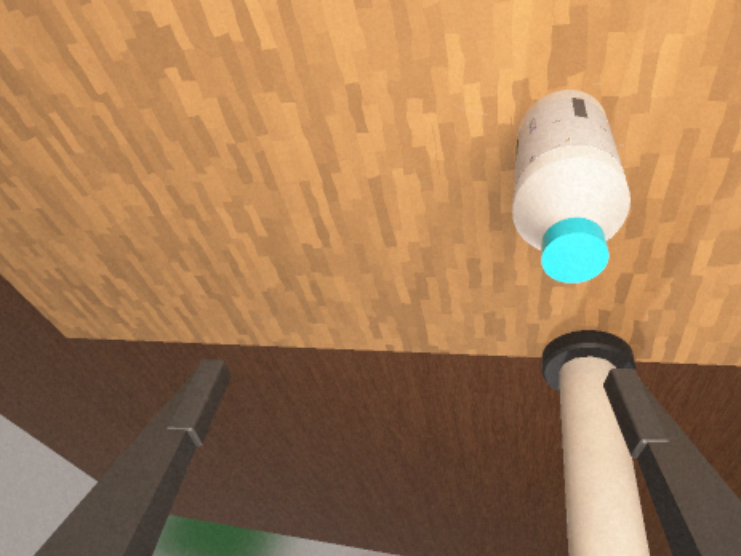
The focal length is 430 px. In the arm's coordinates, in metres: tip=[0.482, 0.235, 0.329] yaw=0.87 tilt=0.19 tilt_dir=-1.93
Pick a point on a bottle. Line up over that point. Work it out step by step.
Bottle: at (568, 185)
Going straight down, the gripper lands at: (483, 82)
Offset right in the picture ~ 0.052 m
Offset up in the picture ~ -0.010 m
Picture right, in the arm's axes = (cos(yaw), sin(yaw)) = (cos(0.87), sin(0.87)) = (0.645, 0.764)
Picture up, in the arm's axes = (-sin(yaw), cos(yaw)) = (-0.764, 0.645)
Move = offset right * picture right + offset up * picture up = 0.052 * (0.645, 0.764) + (-0.010) * (-0.764, 0.645) = (0.041, 0.033) m
Goal = tip + move = (0.482, 0.235) + (0.041, 0.033) = (0.523, 0.268) m
Length of the move = sqrt(0.041**2 + 0.033**2) = 0.053 m
Already lined up (within 0.02 m)? 0.053 >= 0.02, so no
